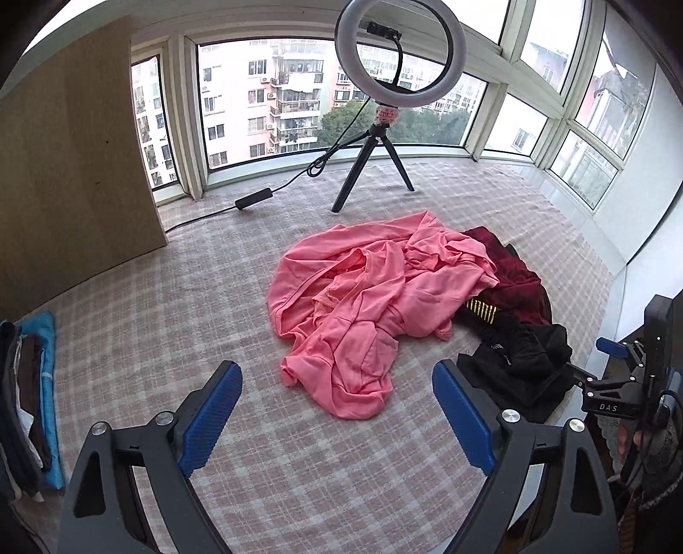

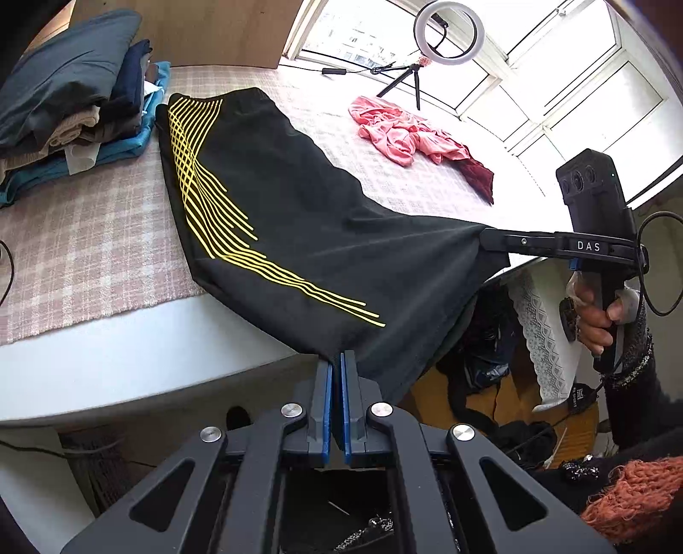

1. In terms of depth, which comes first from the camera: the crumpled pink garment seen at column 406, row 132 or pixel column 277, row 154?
pixel column 277, row 154
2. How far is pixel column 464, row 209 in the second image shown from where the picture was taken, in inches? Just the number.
20.3
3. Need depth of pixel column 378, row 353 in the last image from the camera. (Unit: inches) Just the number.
5.3
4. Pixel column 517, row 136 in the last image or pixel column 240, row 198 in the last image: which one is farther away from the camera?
pixel column 517, row 136 in the last image
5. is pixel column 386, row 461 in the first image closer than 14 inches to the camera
yep
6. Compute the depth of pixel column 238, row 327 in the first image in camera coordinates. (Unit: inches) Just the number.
12.4
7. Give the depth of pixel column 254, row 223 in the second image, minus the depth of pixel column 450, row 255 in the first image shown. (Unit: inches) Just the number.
-6.0
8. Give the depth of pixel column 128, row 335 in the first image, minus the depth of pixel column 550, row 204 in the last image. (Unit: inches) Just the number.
-42.2
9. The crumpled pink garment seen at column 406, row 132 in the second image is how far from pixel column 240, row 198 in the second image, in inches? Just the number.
16.6
